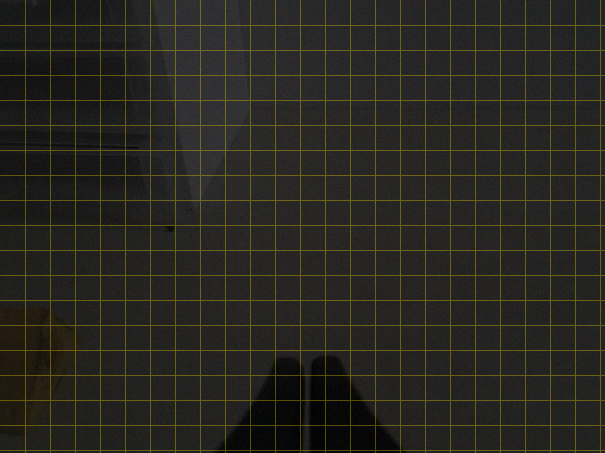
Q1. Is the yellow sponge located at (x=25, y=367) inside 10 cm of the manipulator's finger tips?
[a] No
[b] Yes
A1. a

